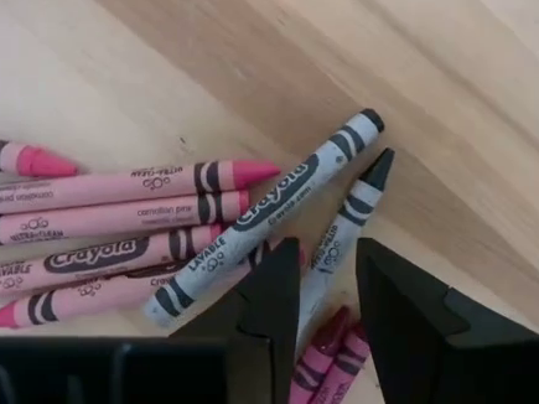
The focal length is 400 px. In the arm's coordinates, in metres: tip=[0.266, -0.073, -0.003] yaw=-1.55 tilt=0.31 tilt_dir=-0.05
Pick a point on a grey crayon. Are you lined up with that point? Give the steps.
Grey crayon: at (336, 245)
Spot straight below the gripper: (330, 248)
Gap right in the picture ≈ 0.002 m
Gap up in the picture ≈ 0.000 m
Picture right, in the arm's axes = (cos(yaw), sin(yaw)) = (cos(-1.55), sin(-1.55)) = (0.021, -1.000)
Picture up, in the arm's axes = (-sin(yaw), cos(yaw)) = (1.000, 0.021)
Move = gap right × picture right + gap up × picture up = 0.002 × (0.021, -1.000) + 0.000 × (1.000, 0.021) = (0.000, -0.002) m
New position = tip + move = (0.266, -0.073) + (0.000, -0.002) = (0.266, -0.075) m
Distance to move = √(0.000² + (-0.002)²) = 0.002 m
Lined up (within 0.02 m)? 0.002 < 0.02, so yes
